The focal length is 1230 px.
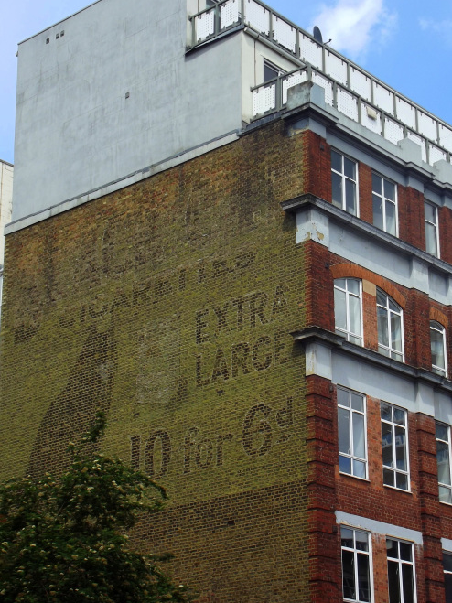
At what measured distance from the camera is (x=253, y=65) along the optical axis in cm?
3785

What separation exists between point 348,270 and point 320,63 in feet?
30.4

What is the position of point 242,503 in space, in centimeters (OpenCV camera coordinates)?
(45, 534, 3258)

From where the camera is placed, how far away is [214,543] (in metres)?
32.9

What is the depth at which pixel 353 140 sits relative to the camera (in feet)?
119

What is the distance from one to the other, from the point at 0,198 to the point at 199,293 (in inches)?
687

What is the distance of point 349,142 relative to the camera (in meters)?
36.3

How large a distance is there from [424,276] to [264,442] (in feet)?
26.7

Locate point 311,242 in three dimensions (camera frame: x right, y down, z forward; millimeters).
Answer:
(2334, -1623, 33635)

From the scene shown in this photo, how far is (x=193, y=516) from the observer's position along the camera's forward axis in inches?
1326

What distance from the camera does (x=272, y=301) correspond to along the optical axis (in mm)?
33925

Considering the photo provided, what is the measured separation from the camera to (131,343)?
37126 millimetres

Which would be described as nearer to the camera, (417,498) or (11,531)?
(11,531)

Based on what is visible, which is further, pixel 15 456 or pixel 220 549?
pixel 15 456

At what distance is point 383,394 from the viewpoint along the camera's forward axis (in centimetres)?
3457

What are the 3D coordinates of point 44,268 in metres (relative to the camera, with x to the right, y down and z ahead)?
(-6.04, -1.09, 41.07)

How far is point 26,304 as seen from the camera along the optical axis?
41139 mm

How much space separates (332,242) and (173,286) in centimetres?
519

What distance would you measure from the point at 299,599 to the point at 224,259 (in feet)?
33.6

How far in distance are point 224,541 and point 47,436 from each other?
8304 millimetres

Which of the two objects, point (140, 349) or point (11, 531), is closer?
point (11, 531)
